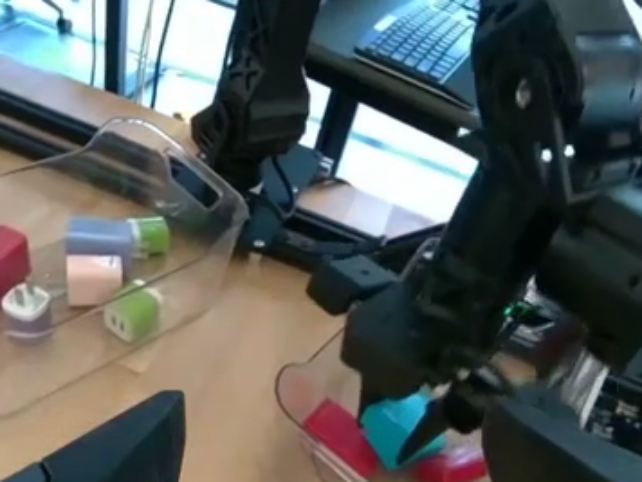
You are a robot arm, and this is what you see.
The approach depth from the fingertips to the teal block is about 271 mm.
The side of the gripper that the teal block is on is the right.
